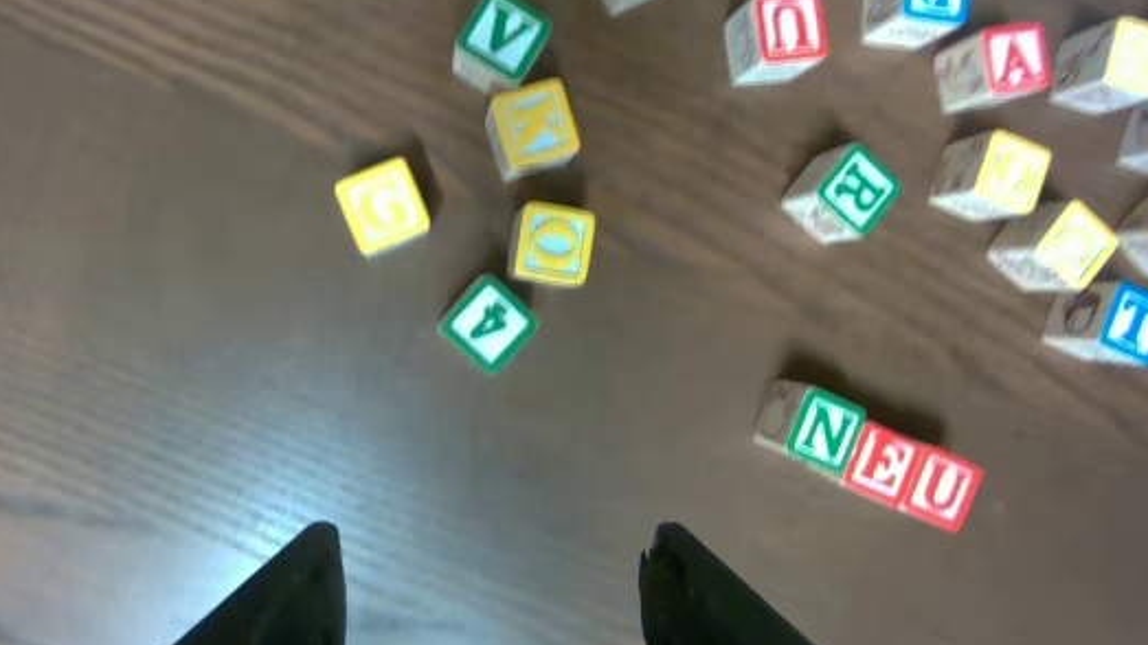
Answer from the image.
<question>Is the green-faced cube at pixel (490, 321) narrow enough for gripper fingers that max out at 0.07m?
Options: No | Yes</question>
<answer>Yes</answer>
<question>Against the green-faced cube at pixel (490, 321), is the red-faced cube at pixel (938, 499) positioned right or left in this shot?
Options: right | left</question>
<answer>right</answer>
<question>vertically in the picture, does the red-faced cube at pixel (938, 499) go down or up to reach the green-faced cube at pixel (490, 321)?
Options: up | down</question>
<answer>up</answer>
